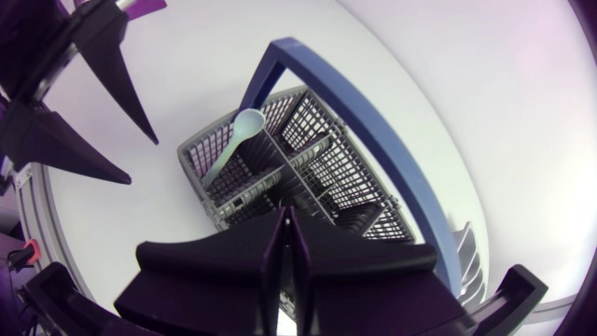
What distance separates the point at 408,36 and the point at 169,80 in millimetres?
634

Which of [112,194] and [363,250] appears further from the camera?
[112,194]

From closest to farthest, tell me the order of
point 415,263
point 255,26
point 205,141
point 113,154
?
point 415,263
point 205,141
point 113,154
point 255,26

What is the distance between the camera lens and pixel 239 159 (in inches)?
10.92

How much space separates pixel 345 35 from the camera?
49.7 centimetres

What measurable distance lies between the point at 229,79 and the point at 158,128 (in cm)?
14.1

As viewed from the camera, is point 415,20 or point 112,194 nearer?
point 112,194

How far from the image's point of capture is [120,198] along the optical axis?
0.698 feet

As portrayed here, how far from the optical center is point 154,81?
283 millimetres

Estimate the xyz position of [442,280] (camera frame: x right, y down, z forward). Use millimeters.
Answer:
(90, 73, 85)

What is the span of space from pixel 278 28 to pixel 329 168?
0.35 meters

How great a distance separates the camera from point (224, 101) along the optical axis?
0.31 m

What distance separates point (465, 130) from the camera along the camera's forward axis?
0.48m

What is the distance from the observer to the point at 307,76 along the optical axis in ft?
0.33

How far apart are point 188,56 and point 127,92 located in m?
0.29

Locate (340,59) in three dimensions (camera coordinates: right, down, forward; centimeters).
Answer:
(11.8, -22.7, 44.5)

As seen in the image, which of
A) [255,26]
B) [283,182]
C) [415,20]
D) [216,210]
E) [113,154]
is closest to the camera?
[216,210]

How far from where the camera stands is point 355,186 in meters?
0.24

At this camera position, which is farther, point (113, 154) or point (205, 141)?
point (113, 154)

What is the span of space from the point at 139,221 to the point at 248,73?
0.955 ft

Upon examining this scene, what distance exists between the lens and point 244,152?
0.25 meters

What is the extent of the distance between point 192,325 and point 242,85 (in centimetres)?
34.7

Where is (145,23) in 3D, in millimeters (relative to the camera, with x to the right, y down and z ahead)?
(-318, -293, 314)
